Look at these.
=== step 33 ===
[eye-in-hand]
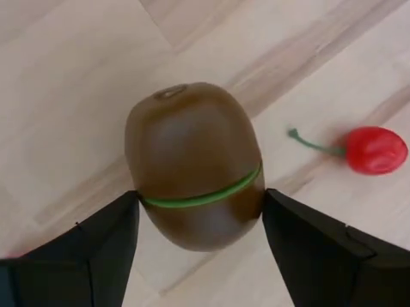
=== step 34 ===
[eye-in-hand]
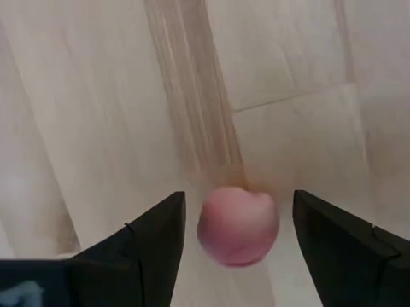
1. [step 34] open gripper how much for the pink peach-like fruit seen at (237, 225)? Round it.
3 centimeters
